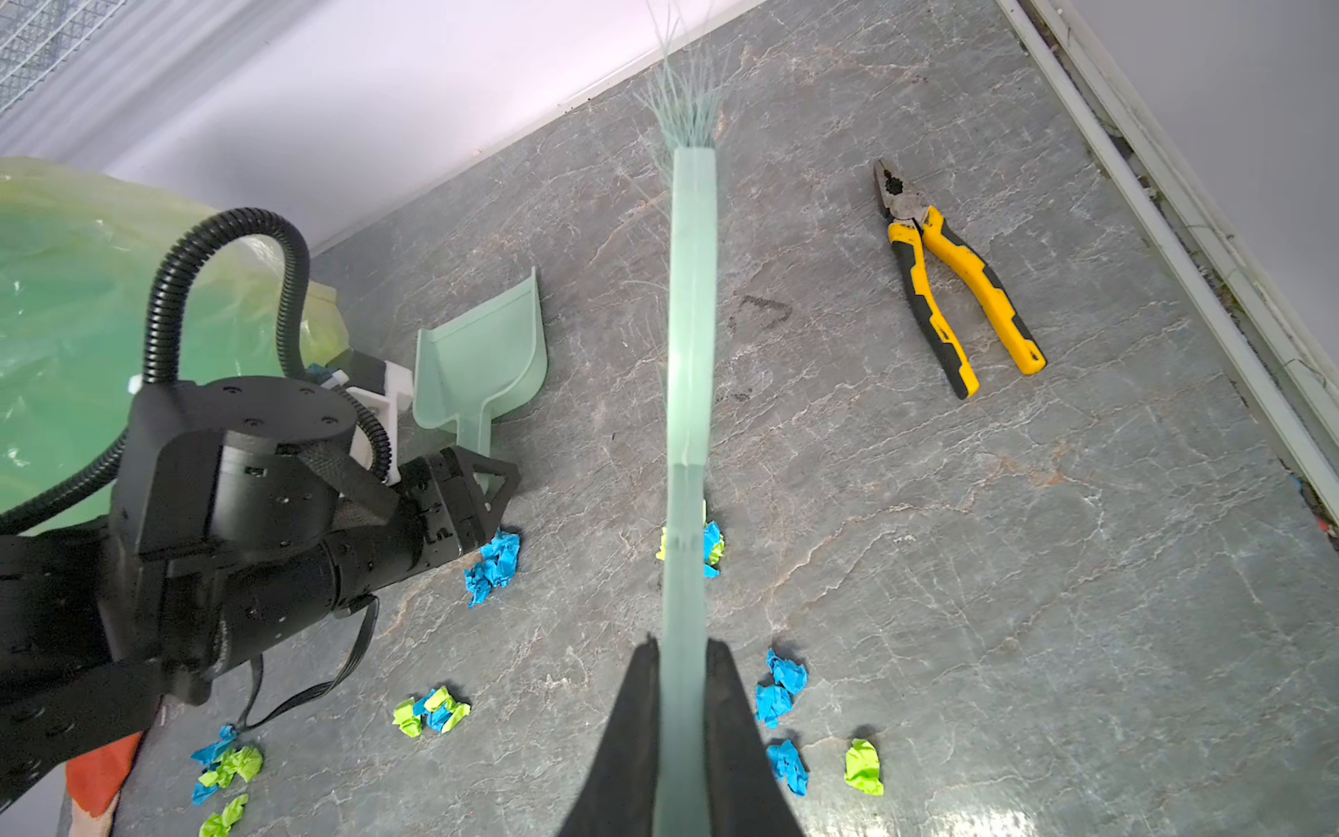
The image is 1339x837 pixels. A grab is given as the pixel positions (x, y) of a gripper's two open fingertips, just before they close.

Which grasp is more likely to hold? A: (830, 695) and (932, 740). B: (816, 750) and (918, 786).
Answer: B

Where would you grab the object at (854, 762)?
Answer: [[826, 755], [904, 772]]

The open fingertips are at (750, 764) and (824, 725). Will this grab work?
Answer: Yes

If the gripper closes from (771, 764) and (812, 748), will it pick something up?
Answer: Yes

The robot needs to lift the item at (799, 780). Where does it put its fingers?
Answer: [[771, 776], [819, 752]]

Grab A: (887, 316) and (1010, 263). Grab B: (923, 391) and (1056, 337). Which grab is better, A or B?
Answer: A

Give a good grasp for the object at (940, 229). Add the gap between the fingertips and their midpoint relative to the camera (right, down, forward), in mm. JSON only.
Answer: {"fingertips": [[884, 292], [985, 246]], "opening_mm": 68, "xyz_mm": [176, -86, 323]}

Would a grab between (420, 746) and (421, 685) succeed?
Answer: Yes

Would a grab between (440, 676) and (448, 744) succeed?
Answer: Yes

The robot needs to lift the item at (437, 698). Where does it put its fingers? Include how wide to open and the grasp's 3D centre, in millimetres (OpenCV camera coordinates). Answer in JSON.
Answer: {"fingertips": [[400, 733], [469, 682]], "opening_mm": 77, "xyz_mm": [-195, 229, 376]}

